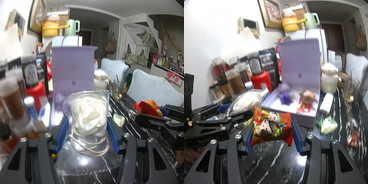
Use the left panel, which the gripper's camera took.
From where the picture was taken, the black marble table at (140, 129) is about 31.9 cm away.
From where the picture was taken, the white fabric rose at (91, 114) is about 9.8 cm away.
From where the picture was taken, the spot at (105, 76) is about 48.4 cm away.
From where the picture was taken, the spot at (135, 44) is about 192.0 cm away.
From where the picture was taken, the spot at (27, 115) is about 18.8 cm away.
